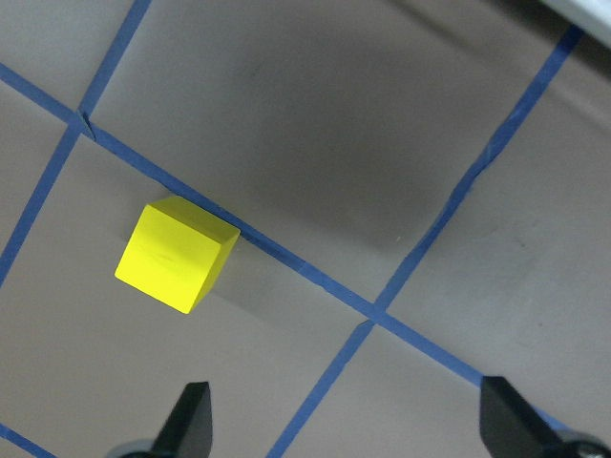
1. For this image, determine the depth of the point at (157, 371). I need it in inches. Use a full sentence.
The point at (157, 371) sits 12.9 inches from the camera.
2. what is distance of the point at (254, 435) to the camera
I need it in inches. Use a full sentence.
From where the picture was taken, the point at (254, 435) is about 13.0 inches away.
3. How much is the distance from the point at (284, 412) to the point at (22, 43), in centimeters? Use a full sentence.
The point at (22, 43) lies at a distance from the point at (284, 412) of about 31.4 centimeters.
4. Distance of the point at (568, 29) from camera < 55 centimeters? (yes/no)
Yes
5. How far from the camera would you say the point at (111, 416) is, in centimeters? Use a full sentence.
The range from the camera to the point at (111, 416) is 33.6 centimeters.
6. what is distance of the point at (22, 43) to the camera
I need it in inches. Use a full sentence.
From where the picture was taken, the point at (22, 43) is about 11.5 inches away.
